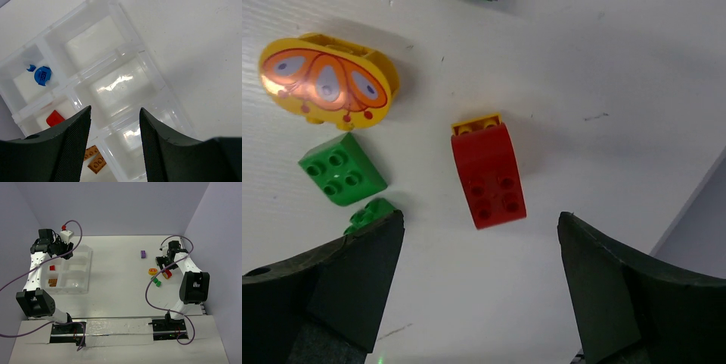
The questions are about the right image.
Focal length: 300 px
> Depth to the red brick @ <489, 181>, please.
16 cm.
